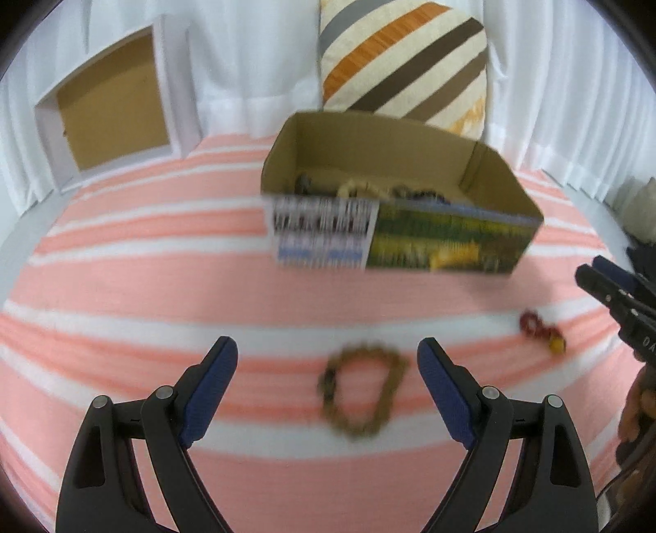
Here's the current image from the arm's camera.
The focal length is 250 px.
> Where along the depth axis is the point at (500, 346), counting from the camera, in cm? Answer in JSON.
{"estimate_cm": 18.8}
> Where along the depth axis is the point at (513, 300), counting from the camera, in cm? Answer in JSON.
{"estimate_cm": 22.3}
> Where along the depth axis is the point at (197, 291), counting from the camera, in cm? Answer in JSON.
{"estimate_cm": 21.6}
> Where along the depth axis is the point at (273, 99), counting from the camera, in cm? Answer in JSON.
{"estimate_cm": 40.4}
> Where along the depth axis is the point at (230, 310), counting from the camera, in cm? Answer in JSON.
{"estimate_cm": 20.6}
> Where along the depth axis is the point at (399, 279), counting from the camera, in cm? Answer in JSON.
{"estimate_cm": 23.5}
> Find the depth of the point at (326, 457). Measure in cm. Answer in JSON.
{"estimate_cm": 13.4}
> The point at (500, 346) is how far from the point at (230, 310), in cm? Answer in JSON.
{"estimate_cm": 24.9}
